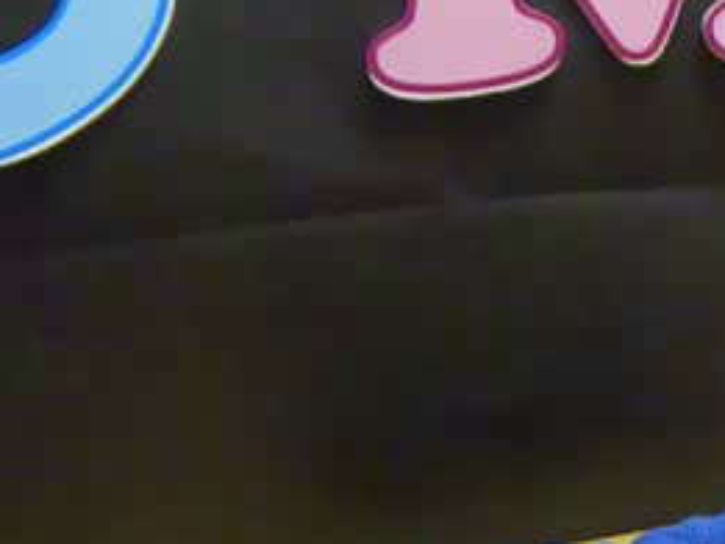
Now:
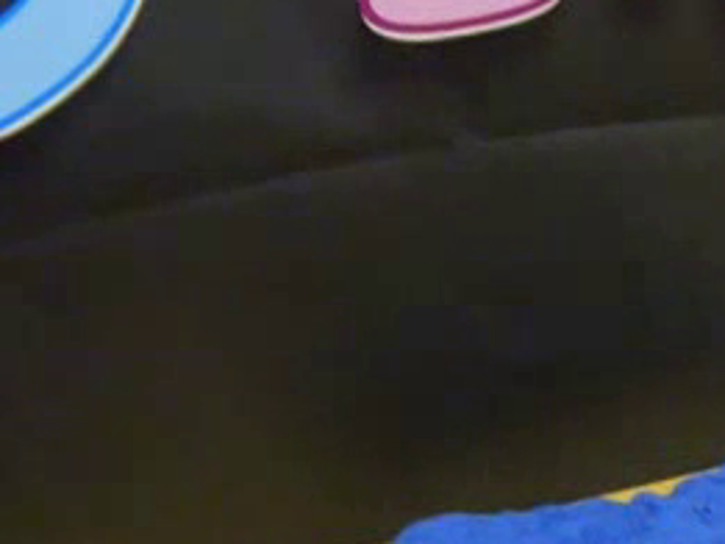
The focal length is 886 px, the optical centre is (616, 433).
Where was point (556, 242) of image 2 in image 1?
[537, 300]
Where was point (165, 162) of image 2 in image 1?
[172, 198]
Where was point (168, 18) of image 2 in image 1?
[186, 56]
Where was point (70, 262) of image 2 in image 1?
[73, 287]
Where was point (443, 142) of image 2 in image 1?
[436, 198]
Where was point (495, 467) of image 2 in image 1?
[463, 510]
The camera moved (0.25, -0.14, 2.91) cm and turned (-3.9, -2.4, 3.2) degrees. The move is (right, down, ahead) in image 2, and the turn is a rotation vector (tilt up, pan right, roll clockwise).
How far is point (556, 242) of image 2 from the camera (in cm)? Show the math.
Same point in image 1: (537, 300)
Lens distortion: too large to triangulate
Depth by eye ~ 54.7 cm
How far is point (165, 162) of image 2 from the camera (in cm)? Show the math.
Same point in image 1: (172, 198)
Lens distortion: too large to triangulate
Depth by eye ~ 46.2 cm
